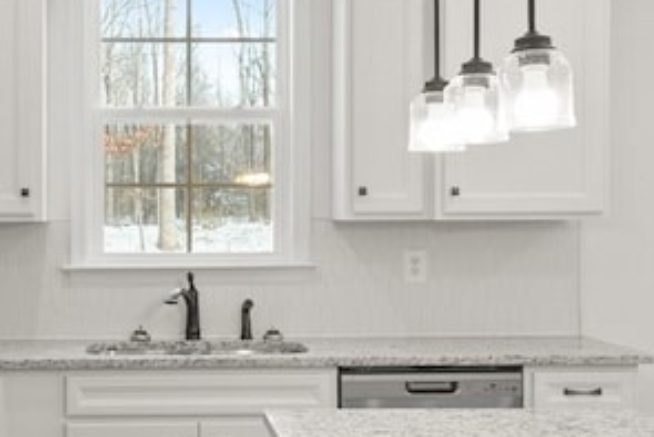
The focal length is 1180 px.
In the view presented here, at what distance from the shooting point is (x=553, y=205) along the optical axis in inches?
163

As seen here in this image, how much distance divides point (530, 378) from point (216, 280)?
118 cm

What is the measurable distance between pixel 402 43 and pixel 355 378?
116 cm

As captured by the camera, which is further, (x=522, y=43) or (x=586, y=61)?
(x=586, y=61)

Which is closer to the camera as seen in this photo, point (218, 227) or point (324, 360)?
point (324, 360)

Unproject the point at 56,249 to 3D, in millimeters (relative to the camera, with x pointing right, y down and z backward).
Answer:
(-978, 110, -4225)

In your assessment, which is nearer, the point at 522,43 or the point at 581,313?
the point at 522,43

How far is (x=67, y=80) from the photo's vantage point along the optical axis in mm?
4257

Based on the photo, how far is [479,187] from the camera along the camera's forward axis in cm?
410

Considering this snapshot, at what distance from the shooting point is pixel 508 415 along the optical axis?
2617 mm

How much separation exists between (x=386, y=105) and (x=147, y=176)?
0.93 metres

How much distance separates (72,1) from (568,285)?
2091 mm

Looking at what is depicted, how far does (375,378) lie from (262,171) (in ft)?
3.42

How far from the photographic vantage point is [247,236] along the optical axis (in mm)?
4425

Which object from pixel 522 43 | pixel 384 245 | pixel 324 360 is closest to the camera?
pixel 522 43

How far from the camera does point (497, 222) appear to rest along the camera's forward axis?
4.44m

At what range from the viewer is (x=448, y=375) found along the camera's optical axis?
380 cm

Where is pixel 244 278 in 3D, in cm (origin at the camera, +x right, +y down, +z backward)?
(-30, 22, -432)

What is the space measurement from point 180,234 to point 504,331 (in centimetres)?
125

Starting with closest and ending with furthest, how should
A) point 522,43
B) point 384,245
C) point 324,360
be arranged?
point 522,43, point 324,360, point 384,245

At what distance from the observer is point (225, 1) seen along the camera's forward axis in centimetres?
446

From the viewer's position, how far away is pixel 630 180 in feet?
15.0

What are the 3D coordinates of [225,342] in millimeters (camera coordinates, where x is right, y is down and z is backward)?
(-359, 438, -4163)
